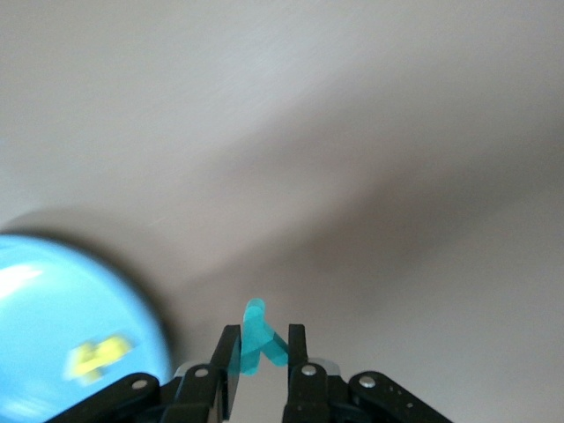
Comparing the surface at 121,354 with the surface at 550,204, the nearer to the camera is the surface at 550,204.
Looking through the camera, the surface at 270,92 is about 20.9 cm away.
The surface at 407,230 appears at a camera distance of 23.1 cm.
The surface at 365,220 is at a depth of 23.1 cm.
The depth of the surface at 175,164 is 22.6 cm.
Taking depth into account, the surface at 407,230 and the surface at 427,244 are 1.8 cm apart.
